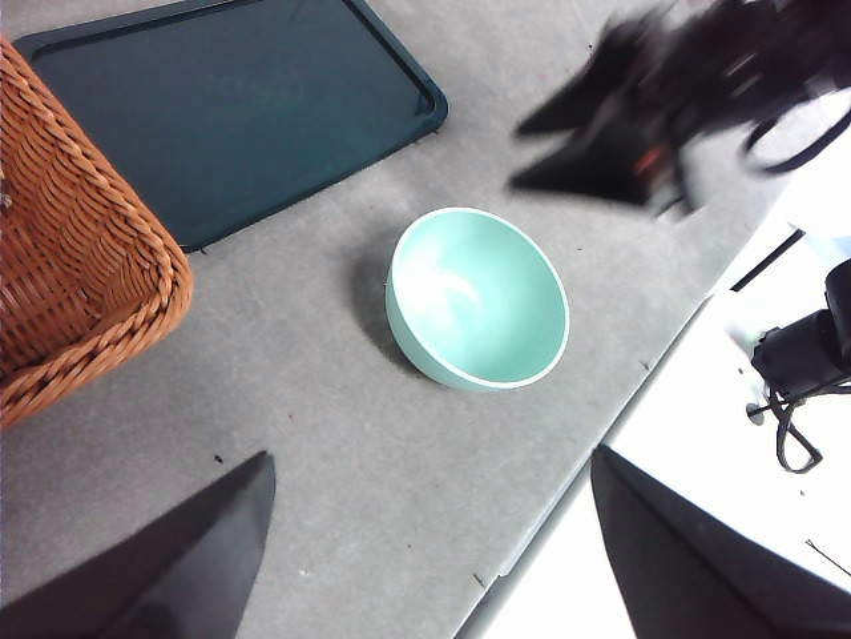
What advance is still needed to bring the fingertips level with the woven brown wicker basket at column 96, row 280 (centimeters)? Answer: About 18.4 cm, forward only.
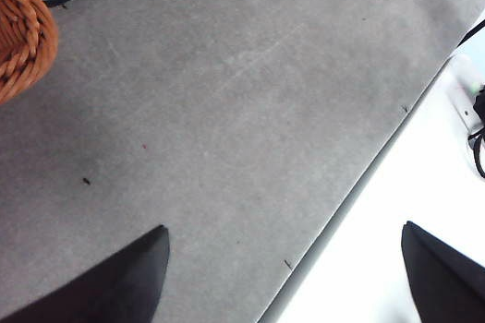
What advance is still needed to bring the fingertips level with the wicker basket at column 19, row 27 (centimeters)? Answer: About 11.8 cm, forward only.
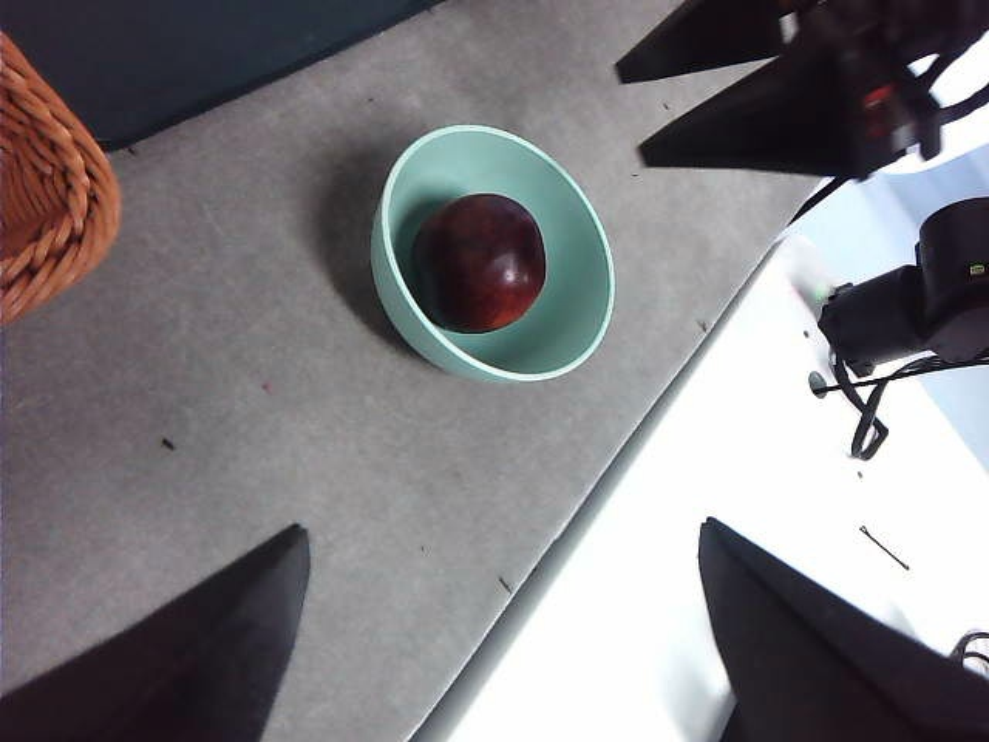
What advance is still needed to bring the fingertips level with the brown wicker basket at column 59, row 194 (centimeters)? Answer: About 11.6 cm, forward only.
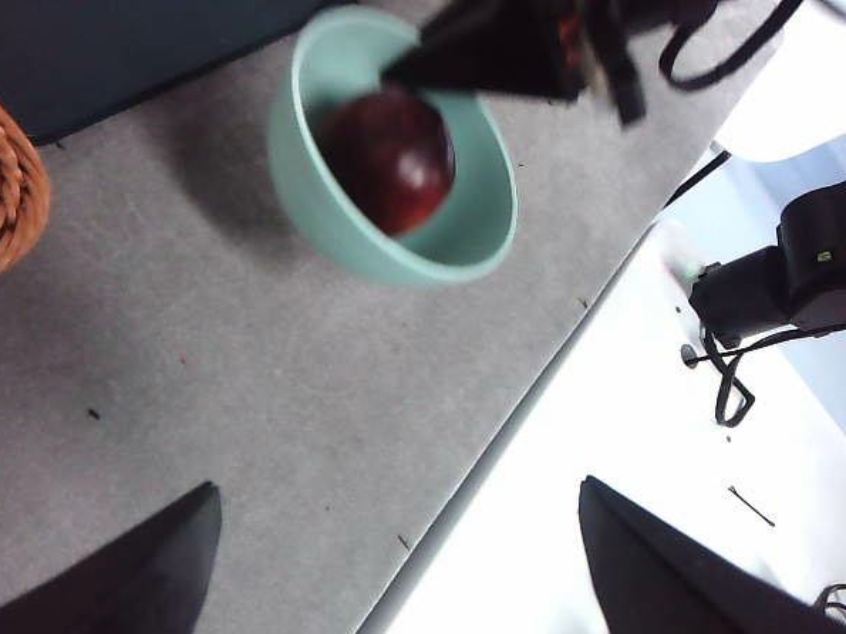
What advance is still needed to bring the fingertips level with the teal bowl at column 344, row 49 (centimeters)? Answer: About 21.7 cm, forward only.
